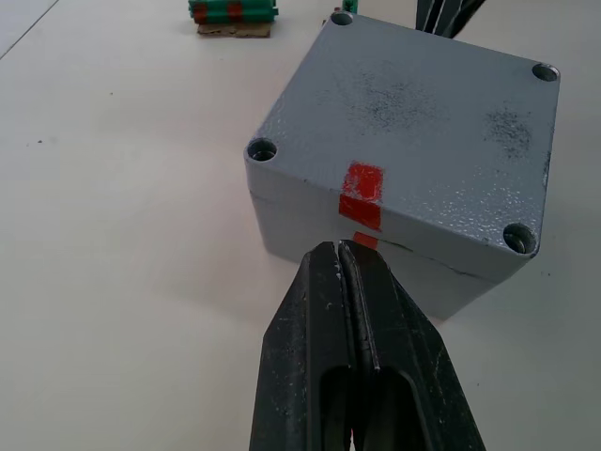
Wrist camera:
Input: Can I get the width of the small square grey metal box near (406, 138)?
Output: 6.8 cm
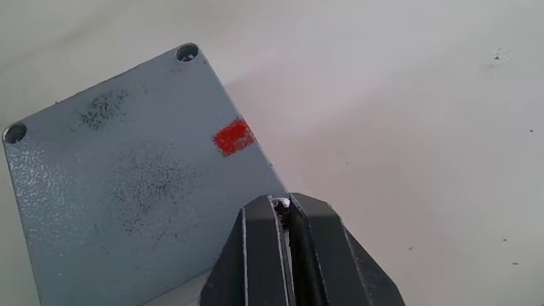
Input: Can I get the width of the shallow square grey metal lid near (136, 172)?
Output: 7.0 cm
